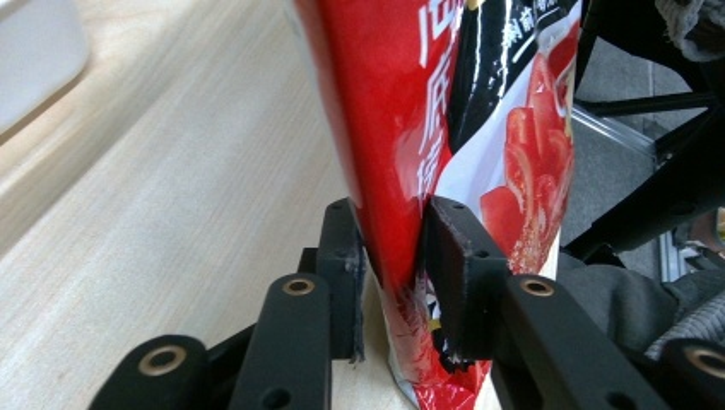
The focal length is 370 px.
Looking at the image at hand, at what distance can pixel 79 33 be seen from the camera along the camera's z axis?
0.477 feet

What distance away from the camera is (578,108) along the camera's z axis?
4.153ft

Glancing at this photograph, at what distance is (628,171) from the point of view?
3.943 feet

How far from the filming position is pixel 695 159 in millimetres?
340

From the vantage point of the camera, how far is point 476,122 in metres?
0.101

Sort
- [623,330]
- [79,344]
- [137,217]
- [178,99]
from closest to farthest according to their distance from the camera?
[79,344], [137,217], [178,99], [623,330]

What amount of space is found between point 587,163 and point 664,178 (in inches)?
35.29

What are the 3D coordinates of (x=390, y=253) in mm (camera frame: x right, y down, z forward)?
(6, 10, 78)

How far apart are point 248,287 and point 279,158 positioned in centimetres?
6.1

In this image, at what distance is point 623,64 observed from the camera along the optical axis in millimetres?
1453

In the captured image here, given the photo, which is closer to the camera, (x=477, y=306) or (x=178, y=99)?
(x=477, y=306)

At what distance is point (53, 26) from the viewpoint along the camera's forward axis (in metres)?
0.129

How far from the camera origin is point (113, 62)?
0.551 feet

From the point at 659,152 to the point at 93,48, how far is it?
161.4cm

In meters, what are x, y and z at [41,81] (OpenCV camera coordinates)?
(-0.119, -0.046, 0.137)

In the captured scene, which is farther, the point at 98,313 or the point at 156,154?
the point at 156,154

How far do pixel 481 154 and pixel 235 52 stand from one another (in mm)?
144
